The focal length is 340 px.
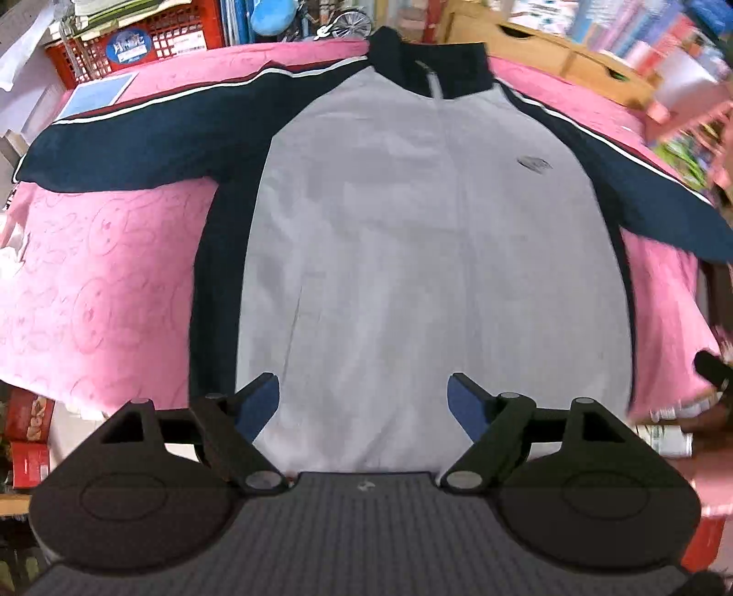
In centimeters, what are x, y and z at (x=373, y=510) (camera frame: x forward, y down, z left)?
(5.2, 3.7, -0.1)

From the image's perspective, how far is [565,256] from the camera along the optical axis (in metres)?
0.302

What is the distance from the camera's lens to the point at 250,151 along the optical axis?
0.317 metres

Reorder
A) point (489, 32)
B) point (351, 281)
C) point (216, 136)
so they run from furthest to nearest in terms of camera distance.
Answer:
point (489, 32), point (216, 136), point (351, 281)

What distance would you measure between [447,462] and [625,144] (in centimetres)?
56.2

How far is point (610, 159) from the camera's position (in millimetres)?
376

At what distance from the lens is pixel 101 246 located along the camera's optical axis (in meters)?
0.277

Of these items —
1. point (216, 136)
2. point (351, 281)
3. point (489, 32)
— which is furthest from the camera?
point (489, 32)

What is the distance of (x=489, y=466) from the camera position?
6.4 cm

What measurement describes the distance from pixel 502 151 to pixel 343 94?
20.0 centimetres

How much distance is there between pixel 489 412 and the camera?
10.1 cm

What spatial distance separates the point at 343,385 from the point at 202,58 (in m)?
0.531

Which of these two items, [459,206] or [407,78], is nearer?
[459,206]

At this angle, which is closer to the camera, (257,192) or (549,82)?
(257,192)

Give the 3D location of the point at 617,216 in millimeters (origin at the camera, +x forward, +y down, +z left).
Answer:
(335, -100, -313)

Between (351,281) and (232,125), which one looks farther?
(232,125)

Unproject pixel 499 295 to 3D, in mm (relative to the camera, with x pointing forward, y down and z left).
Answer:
(280, -1, -114)

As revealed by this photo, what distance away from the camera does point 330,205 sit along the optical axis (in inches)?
11.61

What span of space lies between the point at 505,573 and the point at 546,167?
41.8 centimetres

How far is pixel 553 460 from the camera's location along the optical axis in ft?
0.194

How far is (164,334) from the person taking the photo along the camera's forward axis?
0.253m

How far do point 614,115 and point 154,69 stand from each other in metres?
0.820

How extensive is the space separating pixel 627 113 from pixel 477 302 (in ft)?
1.971
